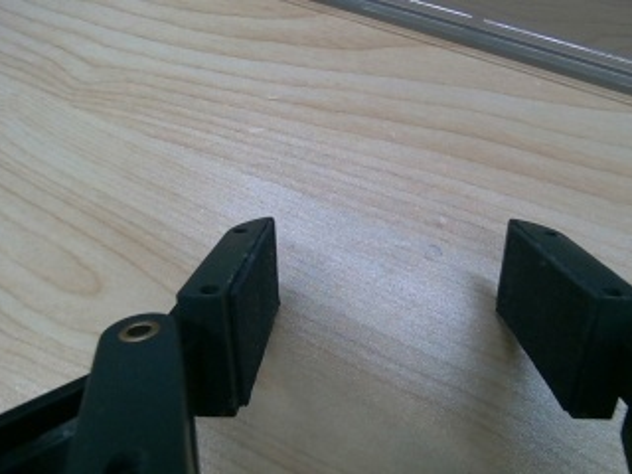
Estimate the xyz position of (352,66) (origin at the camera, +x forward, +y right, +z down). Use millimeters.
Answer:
(152, 13, -61)

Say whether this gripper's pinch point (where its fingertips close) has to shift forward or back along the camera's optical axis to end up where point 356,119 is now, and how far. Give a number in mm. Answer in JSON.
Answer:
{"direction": "forward", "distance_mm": 29}

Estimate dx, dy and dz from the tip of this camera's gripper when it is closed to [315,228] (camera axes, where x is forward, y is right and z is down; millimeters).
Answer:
(10, -19, -9)

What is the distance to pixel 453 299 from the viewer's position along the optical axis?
0.11 meters

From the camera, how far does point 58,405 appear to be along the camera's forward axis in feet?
0.21

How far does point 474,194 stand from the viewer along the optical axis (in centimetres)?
12.3

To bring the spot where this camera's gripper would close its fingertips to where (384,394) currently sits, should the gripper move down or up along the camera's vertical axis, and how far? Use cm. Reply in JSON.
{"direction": "down", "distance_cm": 3.0}

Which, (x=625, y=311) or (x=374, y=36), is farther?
(x=374, y=36)

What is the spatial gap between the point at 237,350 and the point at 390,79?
0.11m

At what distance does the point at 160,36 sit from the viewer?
16.6cm

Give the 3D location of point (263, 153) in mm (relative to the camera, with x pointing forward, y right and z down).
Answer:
(136, -16, -26)

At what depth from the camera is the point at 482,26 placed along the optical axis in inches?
6.09

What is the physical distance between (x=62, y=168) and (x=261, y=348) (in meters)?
0.10

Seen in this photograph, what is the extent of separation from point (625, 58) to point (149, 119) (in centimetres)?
16.8

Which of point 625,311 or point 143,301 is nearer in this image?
point 625,311

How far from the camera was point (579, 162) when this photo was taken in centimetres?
12.6

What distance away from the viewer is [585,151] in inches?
5.03

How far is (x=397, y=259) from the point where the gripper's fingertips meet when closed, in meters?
0.005

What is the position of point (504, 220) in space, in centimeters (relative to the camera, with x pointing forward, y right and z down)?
(11.8, 5.4, -0.5)

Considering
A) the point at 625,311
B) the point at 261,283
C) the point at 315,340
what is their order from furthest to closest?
the point at 315,340, the point at 261,283, the point at 625,311

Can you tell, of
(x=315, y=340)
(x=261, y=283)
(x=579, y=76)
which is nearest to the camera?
(x=261, y=283)

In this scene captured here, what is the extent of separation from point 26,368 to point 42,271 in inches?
1.01

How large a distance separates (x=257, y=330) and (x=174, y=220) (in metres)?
0.06

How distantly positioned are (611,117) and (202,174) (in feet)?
0.44

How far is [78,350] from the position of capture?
4.31 inches

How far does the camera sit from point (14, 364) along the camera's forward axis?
0.358ft

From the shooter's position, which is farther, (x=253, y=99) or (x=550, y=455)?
(x=253, y=99)
